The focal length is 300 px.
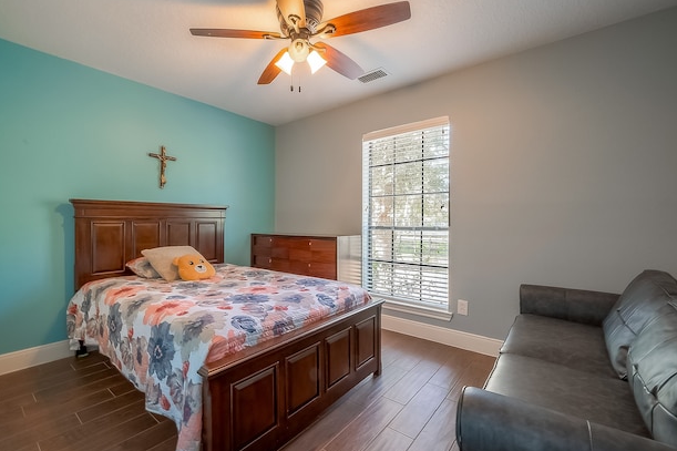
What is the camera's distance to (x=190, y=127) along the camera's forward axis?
3.58 meters

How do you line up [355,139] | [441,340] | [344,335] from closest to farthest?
[344,335], [441,340], [355,139]

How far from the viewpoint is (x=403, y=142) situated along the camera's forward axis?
11.1 ft

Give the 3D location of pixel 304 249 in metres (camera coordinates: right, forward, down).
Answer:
(-0.42, 3.64, 0.30)

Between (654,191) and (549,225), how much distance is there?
0.65 metres

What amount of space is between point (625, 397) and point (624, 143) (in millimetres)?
1884

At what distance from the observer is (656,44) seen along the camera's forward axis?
2.16m

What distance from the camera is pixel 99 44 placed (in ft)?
8.04

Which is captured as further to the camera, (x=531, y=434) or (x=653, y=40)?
(x=653, y=40)

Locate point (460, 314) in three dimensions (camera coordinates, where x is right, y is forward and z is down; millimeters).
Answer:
(1206, 2986, 879)

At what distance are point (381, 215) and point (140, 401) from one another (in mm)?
2799

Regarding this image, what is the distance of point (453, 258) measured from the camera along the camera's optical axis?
9.96 ft

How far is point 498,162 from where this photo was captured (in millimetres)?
2767

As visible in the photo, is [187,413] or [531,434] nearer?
[531,434]

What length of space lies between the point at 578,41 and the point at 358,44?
1.75 meters

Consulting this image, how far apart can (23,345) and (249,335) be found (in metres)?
2.48

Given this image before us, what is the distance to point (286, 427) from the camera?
1644mm

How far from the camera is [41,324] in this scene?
2.59 metres

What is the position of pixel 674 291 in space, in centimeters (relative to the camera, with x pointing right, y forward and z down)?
(164, 150, 33)

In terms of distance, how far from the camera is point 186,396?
135 cm

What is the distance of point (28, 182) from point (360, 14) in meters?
3.02

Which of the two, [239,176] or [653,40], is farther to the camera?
[239,176]

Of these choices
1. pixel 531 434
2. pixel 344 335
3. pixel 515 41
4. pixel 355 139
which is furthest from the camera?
pixel 355 139
